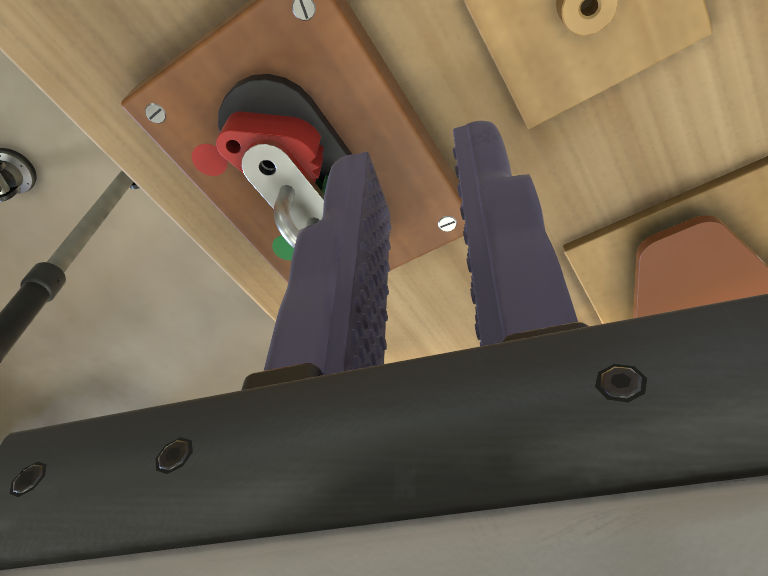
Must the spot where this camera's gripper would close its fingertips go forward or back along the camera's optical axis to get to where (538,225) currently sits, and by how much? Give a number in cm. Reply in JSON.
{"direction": "back", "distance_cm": 4.7}

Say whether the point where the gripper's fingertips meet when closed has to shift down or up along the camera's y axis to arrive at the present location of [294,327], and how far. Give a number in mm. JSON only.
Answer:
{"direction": "down", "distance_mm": 36}

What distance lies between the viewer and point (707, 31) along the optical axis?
20.5cm

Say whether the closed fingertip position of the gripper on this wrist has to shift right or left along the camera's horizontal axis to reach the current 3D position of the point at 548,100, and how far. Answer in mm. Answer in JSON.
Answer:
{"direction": "right", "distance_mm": 54}

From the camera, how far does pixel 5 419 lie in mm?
1755

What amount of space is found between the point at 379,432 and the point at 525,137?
0.202m

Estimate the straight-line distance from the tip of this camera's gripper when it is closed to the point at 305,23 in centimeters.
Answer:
8.4

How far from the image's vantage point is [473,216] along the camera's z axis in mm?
110

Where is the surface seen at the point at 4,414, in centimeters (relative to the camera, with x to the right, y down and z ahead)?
(-113.0, 37.7, 173.9)

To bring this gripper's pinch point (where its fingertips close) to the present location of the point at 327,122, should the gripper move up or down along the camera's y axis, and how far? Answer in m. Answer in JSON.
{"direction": "up", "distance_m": 0.032}

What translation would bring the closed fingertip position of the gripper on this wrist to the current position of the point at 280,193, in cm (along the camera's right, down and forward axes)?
(-4.5, -0.3, 5.3)

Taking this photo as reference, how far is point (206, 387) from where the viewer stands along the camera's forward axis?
162.7cm

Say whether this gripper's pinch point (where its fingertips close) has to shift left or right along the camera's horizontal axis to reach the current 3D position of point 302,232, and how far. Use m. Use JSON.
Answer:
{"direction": "left", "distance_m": 0.026}

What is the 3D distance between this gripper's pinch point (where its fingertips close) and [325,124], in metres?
0.078

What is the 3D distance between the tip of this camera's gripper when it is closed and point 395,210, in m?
0.094

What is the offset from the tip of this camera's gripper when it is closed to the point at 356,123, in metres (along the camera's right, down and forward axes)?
(-0.020, -0.032, 0.069)

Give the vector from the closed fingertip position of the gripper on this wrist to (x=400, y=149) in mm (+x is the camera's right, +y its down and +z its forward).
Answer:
(-3, -24, 76)

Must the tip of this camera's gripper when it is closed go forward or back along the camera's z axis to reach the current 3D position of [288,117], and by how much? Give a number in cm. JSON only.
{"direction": "forward", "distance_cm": 6.1}

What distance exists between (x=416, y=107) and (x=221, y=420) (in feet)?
0.615
